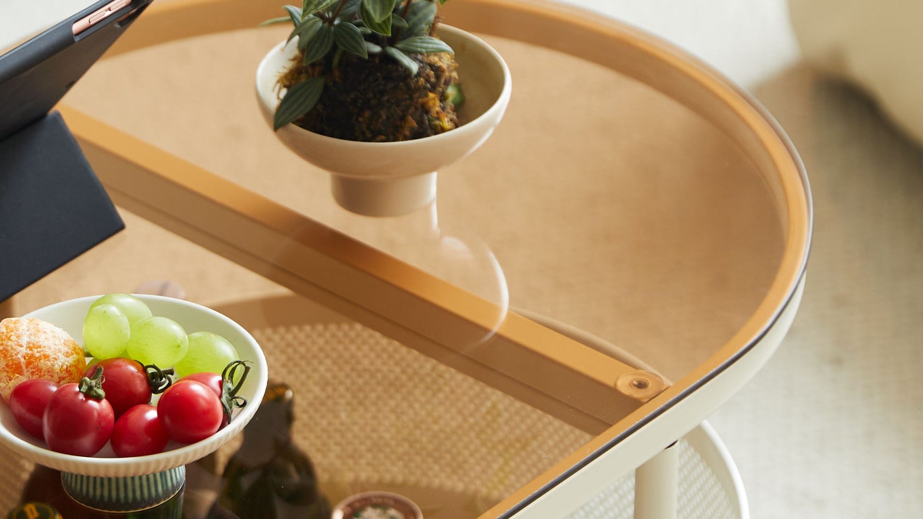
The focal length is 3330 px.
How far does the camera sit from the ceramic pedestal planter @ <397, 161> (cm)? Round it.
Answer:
167 centimetres
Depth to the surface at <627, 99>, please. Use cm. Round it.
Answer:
180 centimetres
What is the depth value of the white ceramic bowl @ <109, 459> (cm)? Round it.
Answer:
151 centimetres
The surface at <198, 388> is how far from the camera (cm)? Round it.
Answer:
152 centimetres
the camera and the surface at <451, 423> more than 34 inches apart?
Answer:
Yes
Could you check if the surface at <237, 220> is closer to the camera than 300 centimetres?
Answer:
Yes
